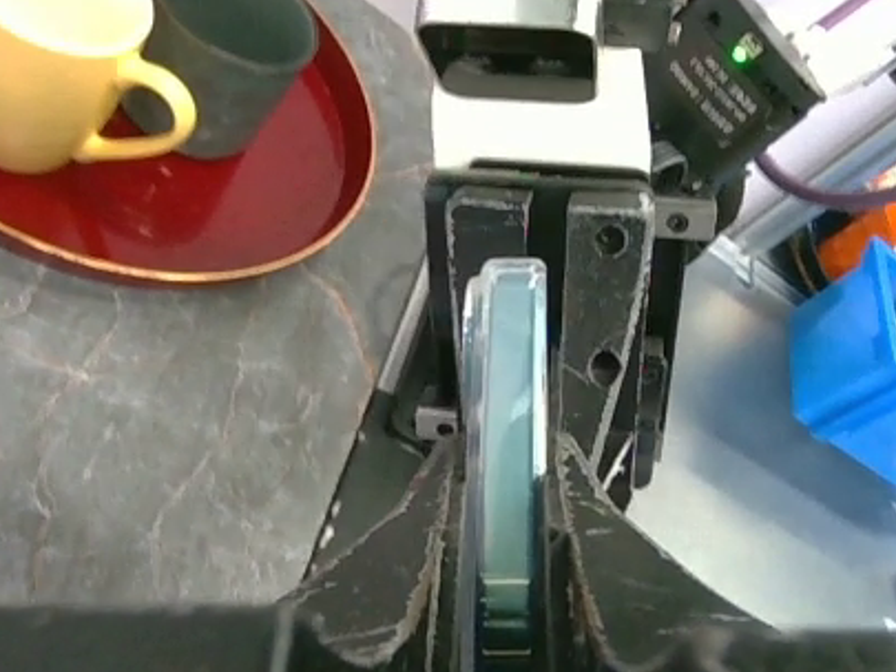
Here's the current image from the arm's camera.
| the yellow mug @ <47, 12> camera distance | 37.4 cm. |
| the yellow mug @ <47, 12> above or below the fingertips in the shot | Above. |
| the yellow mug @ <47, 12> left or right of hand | Left. |
